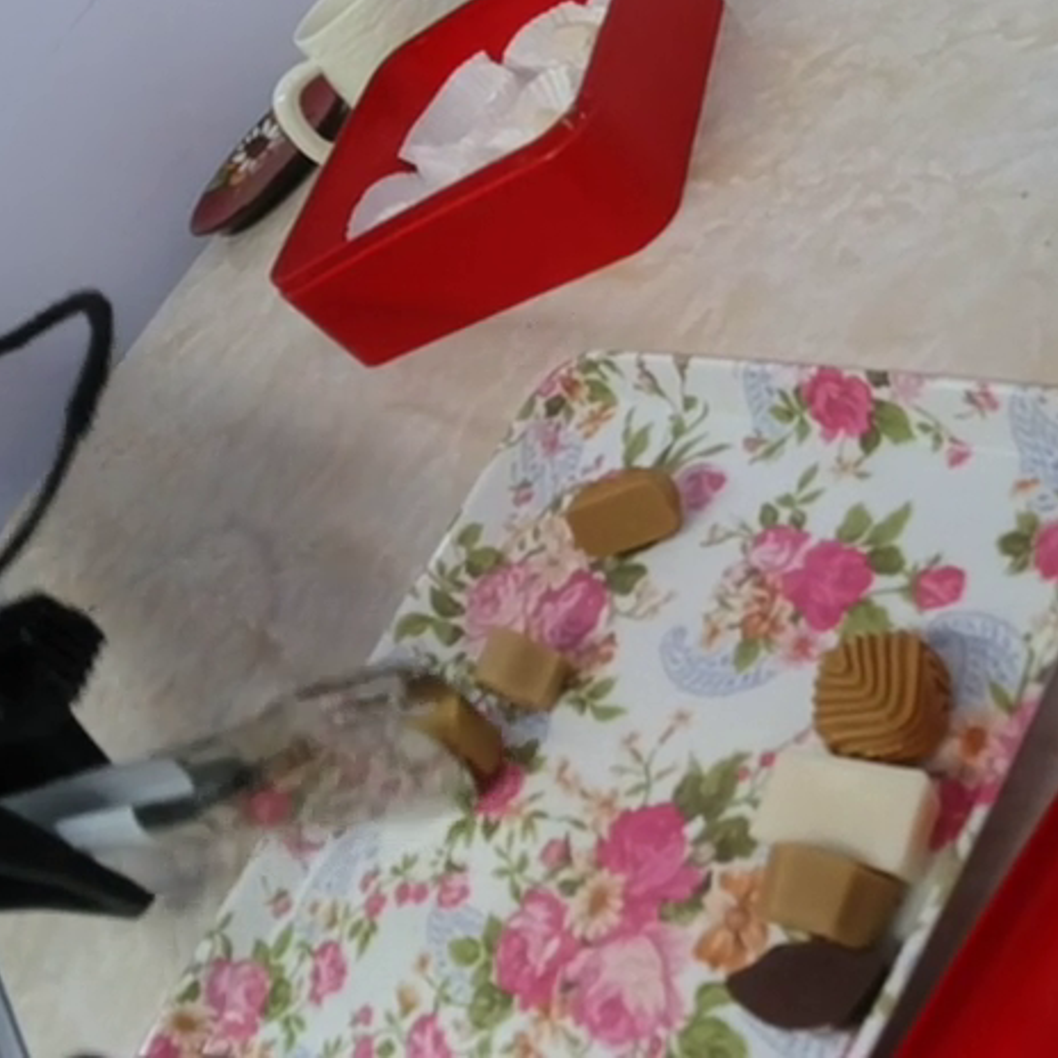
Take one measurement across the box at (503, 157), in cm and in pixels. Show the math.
Real size ≈ 22.9 cm
Edge pixels: (285, 296), (720, 20)
Size in the image = √((720 - 285)² + (296 - 20)²) = 515 px
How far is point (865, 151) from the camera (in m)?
0.383
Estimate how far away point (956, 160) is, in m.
0.351
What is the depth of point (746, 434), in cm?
33.4
